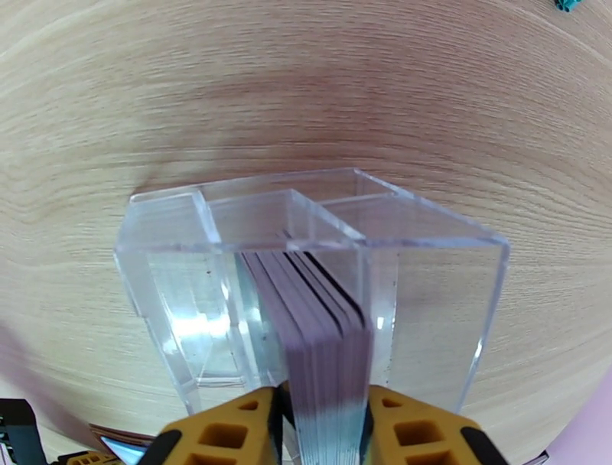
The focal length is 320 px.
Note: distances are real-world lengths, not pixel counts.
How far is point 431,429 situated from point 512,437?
0.308 metres

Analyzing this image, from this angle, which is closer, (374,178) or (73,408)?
(374,178)

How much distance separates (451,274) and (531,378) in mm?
155

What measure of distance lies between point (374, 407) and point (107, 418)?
22.3 cm

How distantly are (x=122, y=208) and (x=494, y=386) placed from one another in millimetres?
255

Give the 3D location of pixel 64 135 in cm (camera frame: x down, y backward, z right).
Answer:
(-4.5, -9.8, -10.8)

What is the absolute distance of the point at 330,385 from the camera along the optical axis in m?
0.066

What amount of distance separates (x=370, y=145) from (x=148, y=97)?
0.285 ft

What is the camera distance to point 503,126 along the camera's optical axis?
115mm

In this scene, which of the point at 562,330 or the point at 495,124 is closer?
the point at 495,124

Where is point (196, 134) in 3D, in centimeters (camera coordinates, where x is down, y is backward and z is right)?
(-3.9, -10.8, -4.4)

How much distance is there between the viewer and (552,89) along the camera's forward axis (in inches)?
4.24

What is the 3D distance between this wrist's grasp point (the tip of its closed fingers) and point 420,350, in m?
0.090

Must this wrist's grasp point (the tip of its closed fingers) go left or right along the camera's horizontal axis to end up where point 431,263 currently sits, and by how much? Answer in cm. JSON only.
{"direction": "right", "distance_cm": 4.9}

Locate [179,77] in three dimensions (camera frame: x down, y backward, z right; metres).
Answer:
(-0.059, -0.098, -0.050)

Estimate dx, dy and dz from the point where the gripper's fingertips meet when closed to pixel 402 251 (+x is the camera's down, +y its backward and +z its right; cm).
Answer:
(-4.4, -4.5, 3.5)

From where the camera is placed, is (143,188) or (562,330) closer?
(143,188)

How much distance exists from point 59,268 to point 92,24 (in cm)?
11.9

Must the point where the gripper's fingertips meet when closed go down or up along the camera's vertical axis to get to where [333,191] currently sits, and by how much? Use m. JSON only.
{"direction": "up", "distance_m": 0.067}

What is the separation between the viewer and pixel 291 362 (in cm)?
6.1

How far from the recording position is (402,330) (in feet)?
0.502

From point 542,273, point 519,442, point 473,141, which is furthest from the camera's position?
point 519,442

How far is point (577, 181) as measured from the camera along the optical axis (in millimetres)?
129

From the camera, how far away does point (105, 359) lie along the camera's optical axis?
5.84 inches

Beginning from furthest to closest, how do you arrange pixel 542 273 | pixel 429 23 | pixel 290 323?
pixel 542 273 → pixel 429 23 → pixel 290 323

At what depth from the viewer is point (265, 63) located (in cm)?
10.0

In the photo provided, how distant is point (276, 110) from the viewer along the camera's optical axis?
107 millimetres
